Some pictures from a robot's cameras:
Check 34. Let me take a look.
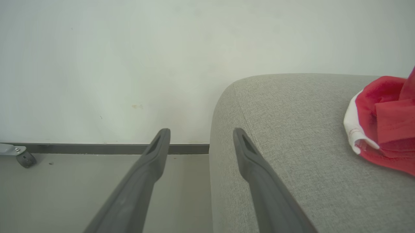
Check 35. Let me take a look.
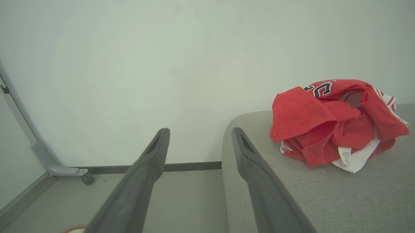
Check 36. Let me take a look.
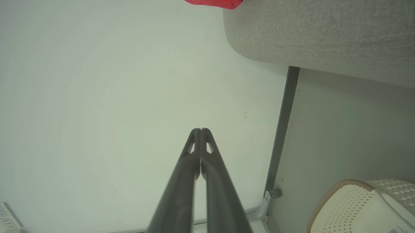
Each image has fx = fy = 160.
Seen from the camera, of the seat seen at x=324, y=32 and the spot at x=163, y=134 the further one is the spot at x=163, y=134.
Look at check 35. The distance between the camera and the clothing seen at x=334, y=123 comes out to 24.1 cm.
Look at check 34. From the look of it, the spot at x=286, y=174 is 14.8 cm from the camera.
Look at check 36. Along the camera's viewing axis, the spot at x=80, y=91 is 52.0 cm out.
